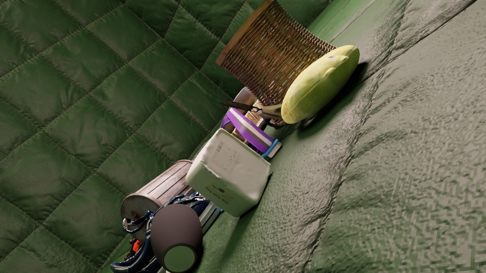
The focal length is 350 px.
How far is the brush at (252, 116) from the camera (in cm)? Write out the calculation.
Edge pixels: (235, 96), (265, 128)
Actual size across the view ≈ 12.1 cm
Apparent size = √((265 - 235)² + (128 - 96)²) = 44 px
Depth = focal length × actual size / apparent size = 350 × 12.1 / 44 = 96.2 cm
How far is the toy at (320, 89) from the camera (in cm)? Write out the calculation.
Edge pixels: (283, 120), (356, 47)
Actual size across the view ≈ 17.0 cm
Apparent size = √((356 - 283)² + (120 - 47)²) = 103 px
Depth = focal length × actual size / apparent size = 350 × 17.0 / 103 = 57.8 cm
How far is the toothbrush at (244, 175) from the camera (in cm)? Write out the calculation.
Edge pixels: (234, 136), (234, 216)
Actual size across the view ≈ 14.4 cm
Apparent size = 216 - 136 = 80 px
Depth = focal length × actual size / apparent size = 350 × 14.4 / 80 = 63.0 cm
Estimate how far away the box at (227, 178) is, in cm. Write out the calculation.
Edge pixels: (196, 154), (259, 200)
Actual size across the view ≈ 12.5 cm
Apparent size = √((259 - 196)² + (200 - 154)²) = 78 px
Depth = focal length × actual size / apparent size = 350 × 12.5 / 78 = 56.1 cm
